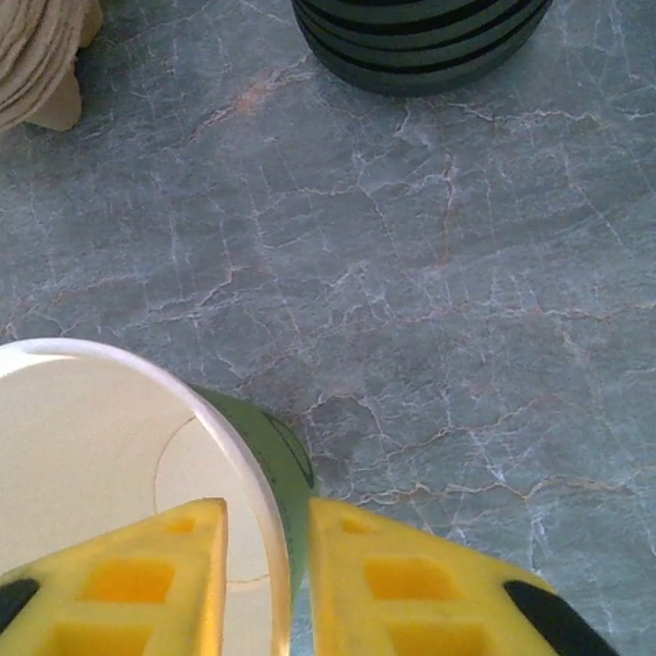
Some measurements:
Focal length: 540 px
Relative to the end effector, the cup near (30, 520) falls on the left.
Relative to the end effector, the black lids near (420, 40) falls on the right.
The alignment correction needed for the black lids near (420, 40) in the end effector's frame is 4 cm right and 8 cm up.
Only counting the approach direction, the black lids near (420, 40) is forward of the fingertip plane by 10 cm.
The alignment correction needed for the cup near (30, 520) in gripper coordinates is 6 cm left and 3 cm down.
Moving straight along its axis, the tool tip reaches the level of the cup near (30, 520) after 3 cm.
